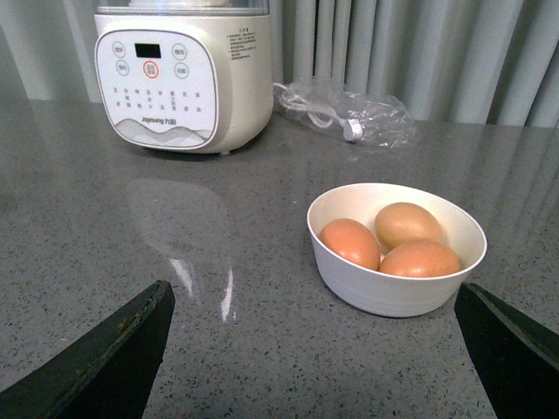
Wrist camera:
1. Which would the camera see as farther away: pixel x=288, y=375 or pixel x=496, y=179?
Seen from the camera, of pixel x=288, y=375 and pixel x=496, y=179 the further one is pixel x=496, y=179.
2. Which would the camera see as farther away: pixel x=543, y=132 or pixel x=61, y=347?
Seen from the camera, of pixel x=543, y=132 and pixel x=61, y=347 the further one is pixel x=543, y=132.
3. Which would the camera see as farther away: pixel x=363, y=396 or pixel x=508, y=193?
Seen from the camera, of pixel x=363, y=396 and pixel x=508, y=193 the further one is pixel x=508, y=193.
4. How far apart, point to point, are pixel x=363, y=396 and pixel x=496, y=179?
The estimated distance from pixel x=496, y=179 to pixel x=363, y=396 is 34.7 centimeters.
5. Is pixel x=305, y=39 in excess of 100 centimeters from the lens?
No.
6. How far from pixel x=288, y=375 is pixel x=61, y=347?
The 3D distance between pixel x=61, y=347 and pixel x=288, y=375 comes to 13.7 centimeters.
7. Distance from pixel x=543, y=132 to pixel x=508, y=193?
The estimated distance from pixel x=543, y=132 to pixel x=508, y=193 is 28.8 centimeters.
